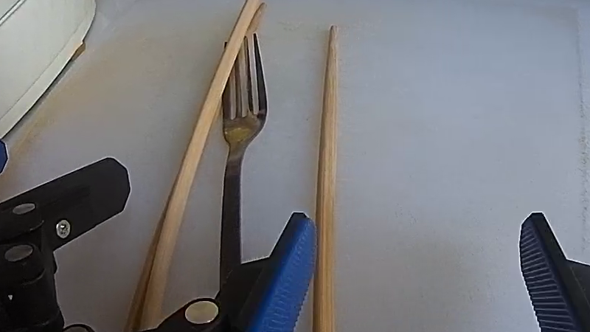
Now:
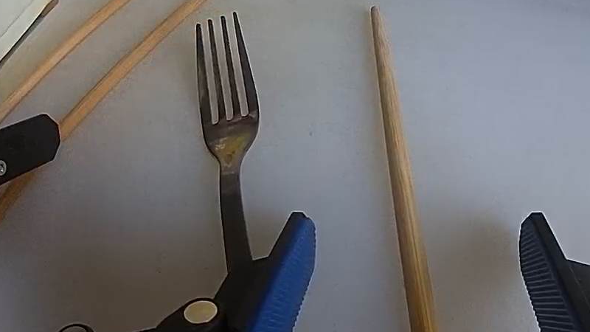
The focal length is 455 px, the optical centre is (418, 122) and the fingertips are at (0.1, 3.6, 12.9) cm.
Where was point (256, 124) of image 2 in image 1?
[263, 119]
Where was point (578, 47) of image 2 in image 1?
[523, 34]
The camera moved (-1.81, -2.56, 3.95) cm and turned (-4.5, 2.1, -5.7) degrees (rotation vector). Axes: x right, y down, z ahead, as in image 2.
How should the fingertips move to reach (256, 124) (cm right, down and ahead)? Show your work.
Match in image 1: (263, 119)
Lens distortion: small
Corrected for the turn = (263, 119) rotated by (4.5, -2.1, 5.7) degrees = (246, 66)
Parallax in y = 66 - 124 = -58 px
Pixels from centre = 66 - 122 = -56 px
Depth = (focal length * move down - pixels from centre * move ahead) / parallax = (455 * (-2.56) - (-56) * 3.95) / (-58) = (-1164.8 - (-221.2)) / (-58) = -943.6 / (-58) = 16.3 cm
Right of the camera ~ -6.0 cm
Down from the camera ~ 0.1 cm
Offset = (right, down, depth) - fingertips = (-6.0, 0.1, 16.3) - (0.1, 3.6, 12.9) = (-6.1, -3.5, 3.4) cm
If I closed now, would that point be between the fingertips? no
